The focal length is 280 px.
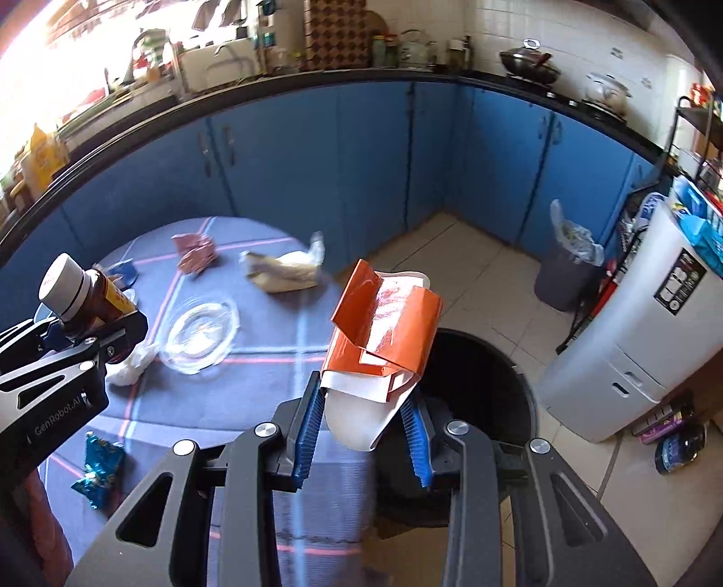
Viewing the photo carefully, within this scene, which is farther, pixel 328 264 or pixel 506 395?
pixel 328 264

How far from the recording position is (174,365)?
0.697 feet

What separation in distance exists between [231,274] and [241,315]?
0.066 m

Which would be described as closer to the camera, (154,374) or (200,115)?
(154,374)

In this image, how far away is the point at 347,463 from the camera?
16.4 cm

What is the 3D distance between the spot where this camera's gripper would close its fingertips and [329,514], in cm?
10.0

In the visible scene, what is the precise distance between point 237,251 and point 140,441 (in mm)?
241

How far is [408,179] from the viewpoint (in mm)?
1069

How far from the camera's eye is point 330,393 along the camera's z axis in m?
0.109

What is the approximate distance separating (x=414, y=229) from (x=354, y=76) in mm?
846

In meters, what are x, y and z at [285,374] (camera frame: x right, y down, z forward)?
(-0.059, 0.053, 0.209)

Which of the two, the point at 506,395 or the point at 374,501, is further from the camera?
the point at 506,395

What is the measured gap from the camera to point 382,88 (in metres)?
0.690

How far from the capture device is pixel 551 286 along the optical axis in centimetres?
95.2

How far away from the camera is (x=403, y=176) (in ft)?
3.410

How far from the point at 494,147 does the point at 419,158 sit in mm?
365

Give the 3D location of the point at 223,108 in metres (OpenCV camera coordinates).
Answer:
(-0.303, -0.436, 0.438)

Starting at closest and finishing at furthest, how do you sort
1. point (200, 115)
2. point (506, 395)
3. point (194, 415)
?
point (194, 415) → point (506, 395) → point (200, 115)

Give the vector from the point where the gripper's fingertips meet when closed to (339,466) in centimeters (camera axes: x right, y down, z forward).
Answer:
(-1.5, 7.0, 3.4)

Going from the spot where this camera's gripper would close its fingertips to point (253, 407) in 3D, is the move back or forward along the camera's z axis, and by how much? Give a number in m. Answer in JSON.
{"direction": "forward", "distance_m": 0.061}

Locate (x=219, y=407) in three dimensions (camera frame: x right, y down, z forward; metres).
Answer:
(-0.112, 0.080, 0.190)

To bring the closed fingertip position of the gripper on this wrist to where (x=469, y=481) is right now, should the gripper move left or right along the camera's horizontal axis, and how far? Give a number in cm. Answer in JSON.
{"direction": "right", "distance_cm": 2.5}

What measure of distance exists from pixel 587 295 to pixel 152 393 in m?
1.311

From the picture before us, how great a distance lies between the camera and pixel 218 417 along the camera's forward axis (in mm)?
184

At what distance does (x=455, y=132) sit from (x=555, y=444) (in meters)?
1.361

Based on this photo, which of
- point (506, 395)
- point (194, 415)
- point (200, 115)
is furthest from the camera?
point (200, 115)

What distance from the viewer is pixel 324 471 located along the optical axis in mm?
161
